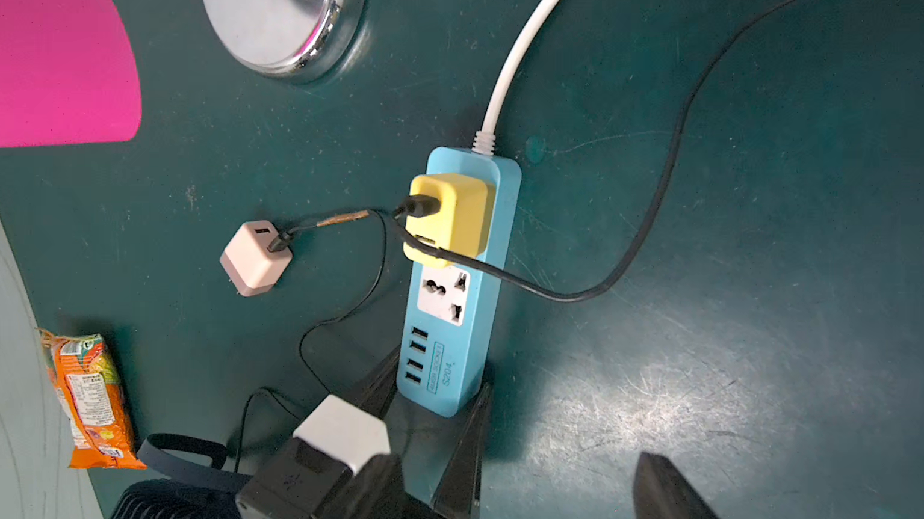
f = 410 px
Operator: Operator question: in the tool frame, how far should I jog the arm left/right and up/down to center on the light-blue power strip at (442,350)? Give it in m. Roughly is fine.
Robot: left 0.04 meters / down 0.08 meters
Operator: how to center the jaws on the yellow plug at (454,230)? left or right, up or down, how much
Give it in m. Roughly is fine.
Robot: left 0.03 meters / up 0.01 meters
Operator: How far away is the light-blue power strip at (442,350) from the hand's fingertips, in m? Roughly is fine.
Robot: 0.17 meters
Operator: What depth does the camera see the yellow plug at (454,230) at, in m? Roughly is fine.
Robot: 0.21 meters
